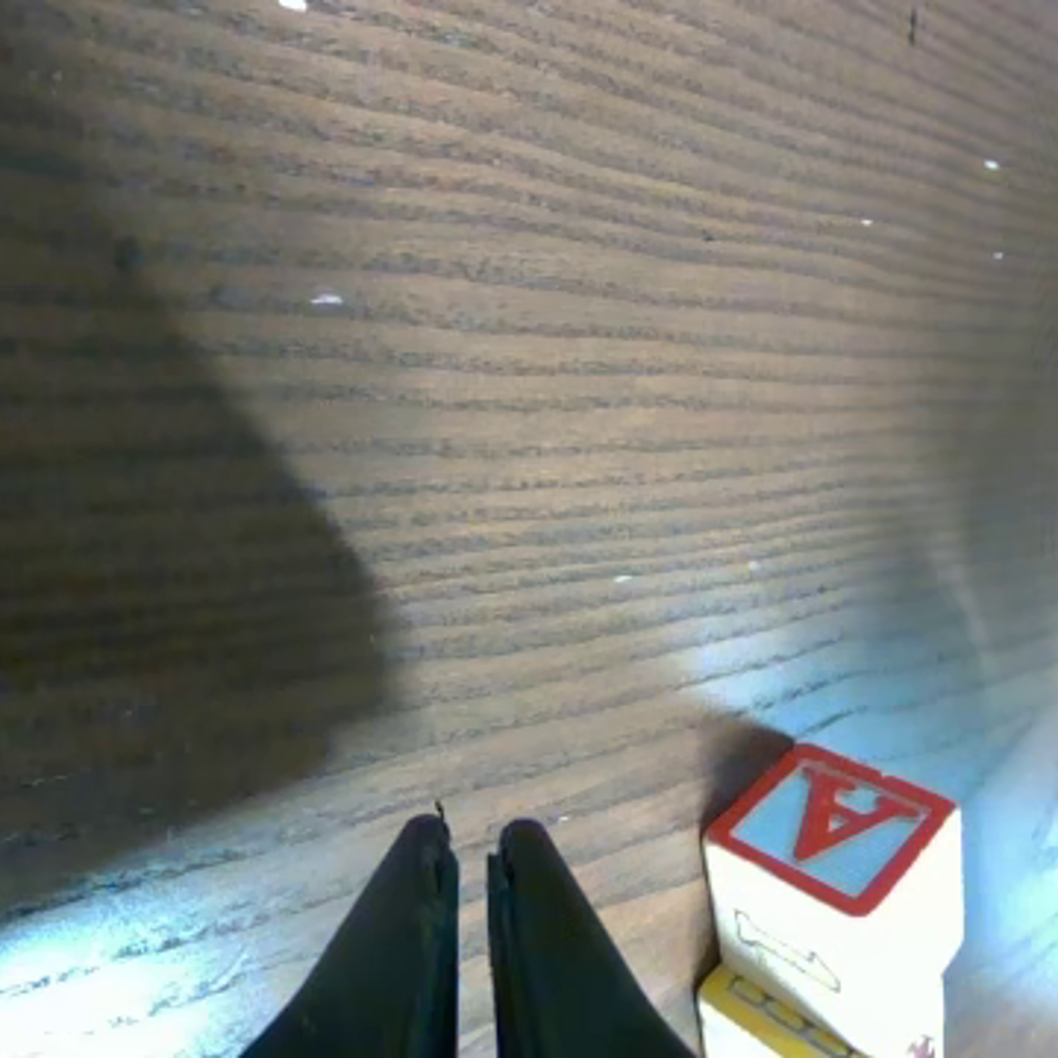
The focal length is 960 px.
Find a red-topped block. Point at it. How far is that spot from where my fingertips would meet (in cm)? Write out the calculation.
Where the fingertips would meet: pixel (463, 868), depth ≈ 9.5 cm
Red-topped block: pixel (836, 841), depth ≈ 14.7 cm
Ahead = object depth - fingertip depth = 14.7 - 9.5 = 5.2 cm
Right of the fingertips ≈ 5.7 cm
Down from the fingertips ≈ 1.5 cm
Distance = √(ahead² + right² + down²) = √(5.2² + 5.7² + 1.5²) = 7.9 cm
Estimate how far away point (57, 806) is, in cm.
8.8
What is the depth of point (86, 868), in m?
0.090
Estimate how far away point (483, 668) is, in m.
0.119
